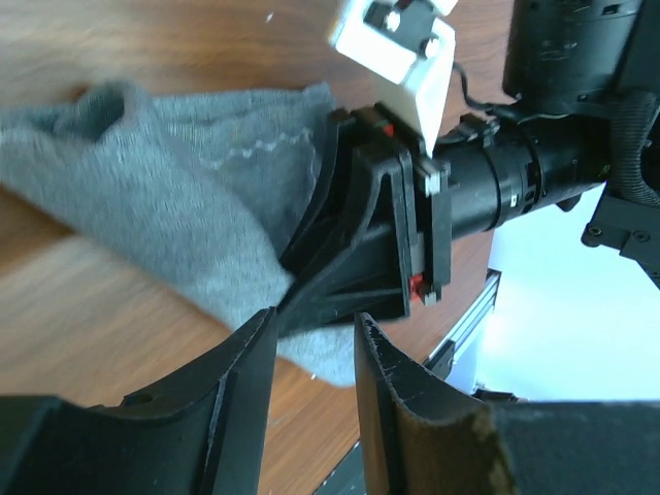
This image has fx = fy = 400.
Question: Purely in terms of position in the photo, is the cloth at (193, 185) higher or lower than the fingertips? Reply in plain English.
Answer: The cloth at (193, 185) is higher in the photo.

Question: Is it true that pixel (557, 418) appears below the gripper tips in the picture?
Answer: Yes.

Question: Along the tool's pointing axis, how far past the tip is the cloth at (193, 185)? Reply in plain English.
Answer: That'd be 5.6 cm.

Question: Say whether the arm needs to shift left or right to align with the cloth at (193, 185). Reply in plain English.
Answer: From what I can see, left.

